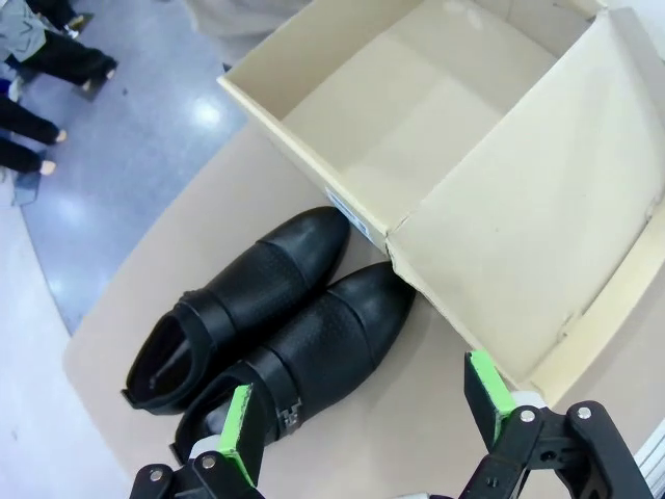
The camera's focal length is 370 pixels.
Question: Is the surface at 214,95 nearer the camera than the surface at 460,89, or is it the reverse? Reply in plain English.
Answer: the surface at 460,89

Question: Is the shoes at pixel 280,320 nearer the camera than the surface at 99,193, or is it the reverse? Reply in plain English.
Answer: the shoes at pixel 280,320

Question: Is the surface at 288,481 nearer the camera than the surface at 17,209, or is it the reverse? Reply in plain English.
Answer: the surface at 288,481

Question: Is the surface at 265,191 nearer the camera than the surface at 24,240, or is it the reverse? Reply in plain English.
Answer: the surface at 265,191

